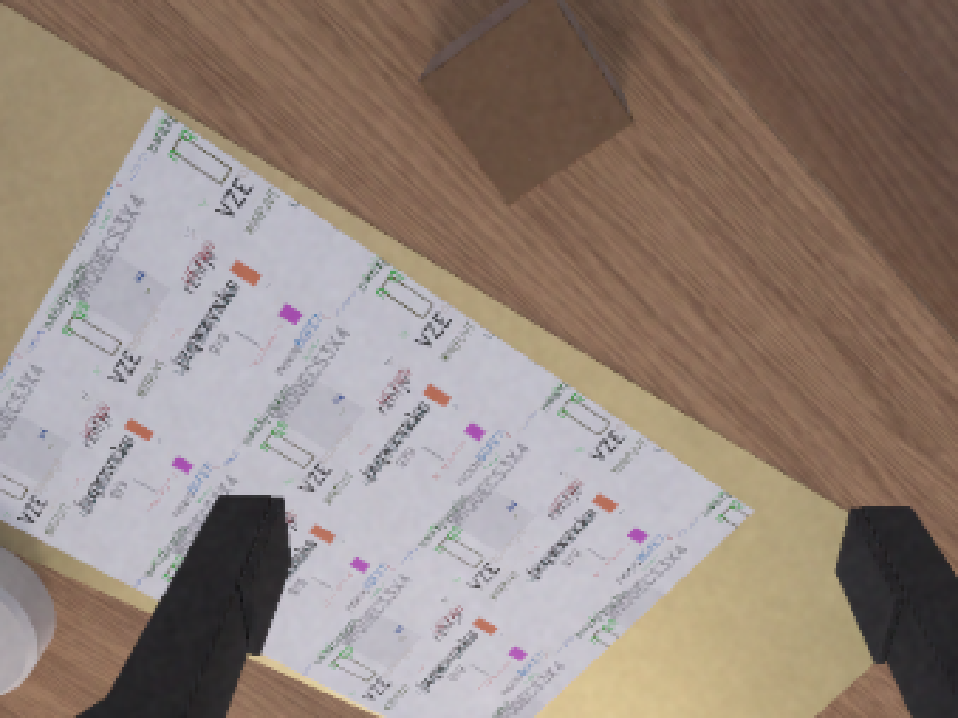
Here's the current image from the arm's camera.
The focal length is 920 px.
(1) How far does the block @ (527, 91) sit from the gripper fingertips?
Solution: about 6.5 in
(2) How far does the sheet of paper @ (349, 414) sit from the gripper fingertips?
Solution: about 9.4 in
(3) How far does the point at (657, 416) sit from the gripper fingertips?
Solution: about 9.0 in
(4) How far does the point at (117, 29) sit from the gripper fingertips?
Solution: about 10.3 in
